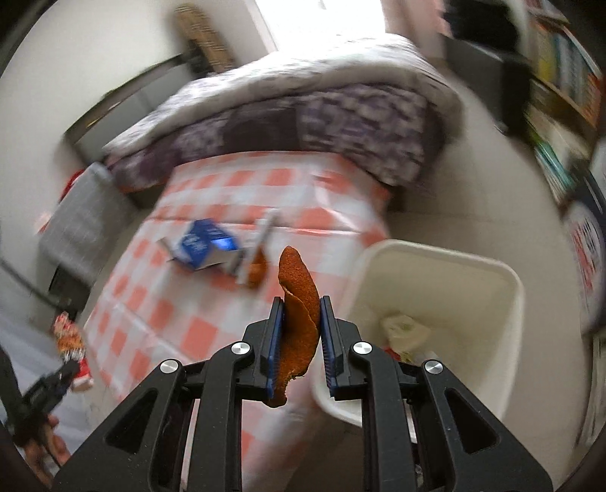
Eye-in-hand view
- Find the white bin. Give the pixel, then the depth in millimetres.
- <474, 303>, 258 millimetres
